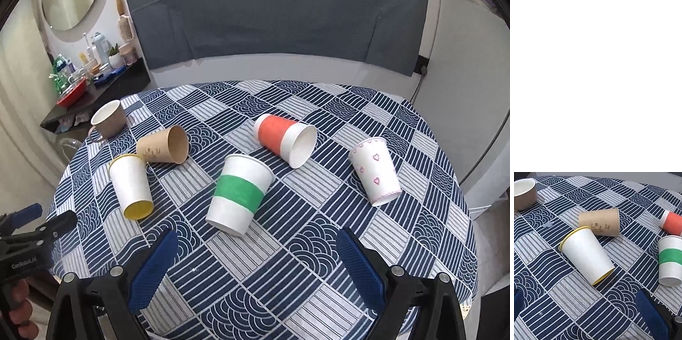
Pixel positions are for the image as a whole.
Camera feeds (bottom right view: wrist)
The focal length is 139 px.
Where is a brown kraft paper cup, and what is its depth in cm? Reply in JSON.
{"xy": [599, 222], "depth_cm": 27.9}
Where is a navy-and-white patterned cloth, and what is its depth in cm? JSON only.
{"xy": [539, 320], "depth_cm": 21.7}
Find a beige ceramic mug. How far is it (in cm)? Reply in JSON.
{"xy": [521, 195], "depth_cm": 32.1}
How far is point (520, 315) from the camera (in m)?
0.222
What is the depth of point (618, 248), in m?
0.304
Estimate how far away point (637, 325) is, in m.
0.209
